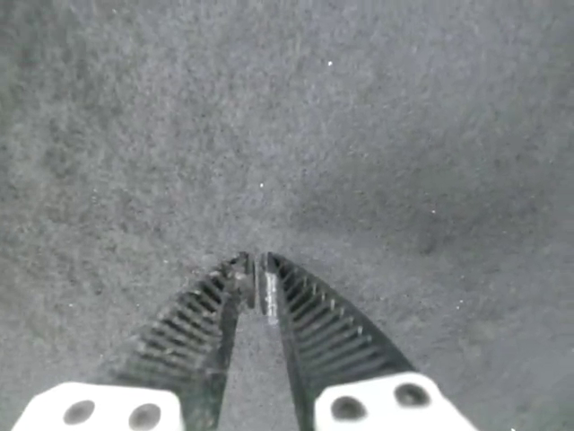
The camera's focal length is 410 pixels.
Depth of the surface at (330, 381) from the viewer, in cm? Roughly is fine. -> About 8cm.
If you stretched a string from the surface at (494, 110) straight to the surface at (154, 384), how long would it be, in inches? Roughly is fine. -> Roughly 4in.
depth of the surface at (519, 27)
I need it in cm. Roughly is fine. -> About 11cm.
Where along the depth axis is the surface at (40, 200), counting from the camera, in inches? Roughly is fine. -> Estimated at 5in.
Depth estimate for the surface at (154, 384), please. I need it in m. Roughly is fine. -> Depth: 0.08m.
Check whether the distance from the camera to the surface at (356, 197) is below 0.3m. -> yes
